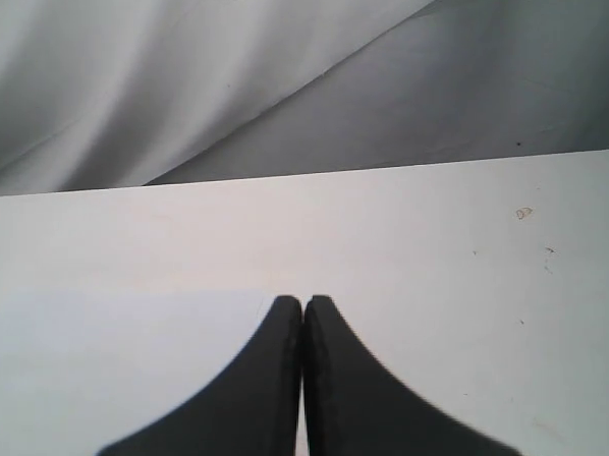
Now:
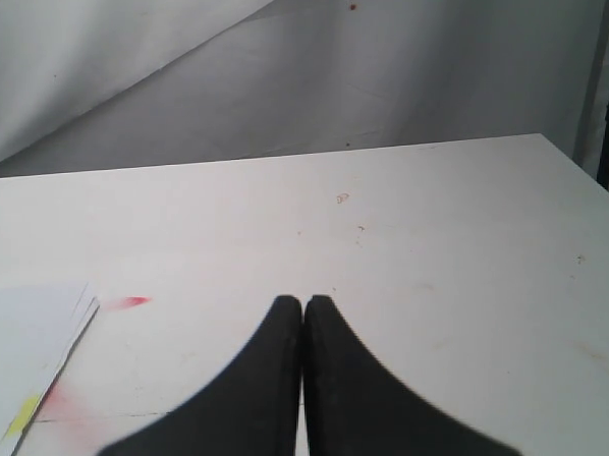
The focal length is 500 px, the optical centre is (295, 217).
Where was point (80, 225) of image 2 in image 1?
[254, 232]
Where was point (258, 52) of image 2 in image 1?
[423, 50]
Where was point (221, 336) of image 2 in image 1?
[395, 361]
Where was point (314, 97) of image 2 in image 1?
[483, 94]
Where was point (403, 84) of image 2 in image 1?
[593, 76]
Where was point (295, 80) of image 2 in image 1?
[463, 77]
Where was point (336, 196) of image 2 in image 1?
[516, 211]
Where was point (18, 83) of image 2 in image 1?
[198, 94]
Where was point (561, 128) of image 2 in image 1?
out of view
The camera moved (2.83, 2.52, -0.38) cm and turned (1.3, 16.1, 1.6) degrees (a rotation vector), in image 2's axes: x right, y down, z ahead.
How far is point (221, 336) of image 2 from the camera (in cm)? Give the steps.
Match in image 1: (395, 361)
Lens distortion: small
Without the rotation = (395, 361) rotated by (-1.3, -16.1, -1.6) degrees = (257, 370)
Shift in x = 257 − 221 = 36 px
Pixels from centre = 257 − 295 = -38 px
Depth = (focal length × move right − pixels from centre × move ahead) / shift = (500 × 2.83 − (-38) × (-0.38)) / 36 = (1415 − 14.44) / 36 = 1400.56 / 36 = 38.9 cm
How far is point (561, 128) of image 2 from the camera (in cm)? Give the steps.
Match in image 1: out of view, so can't triangulate
Depth by eye ≈ 96.9 cm
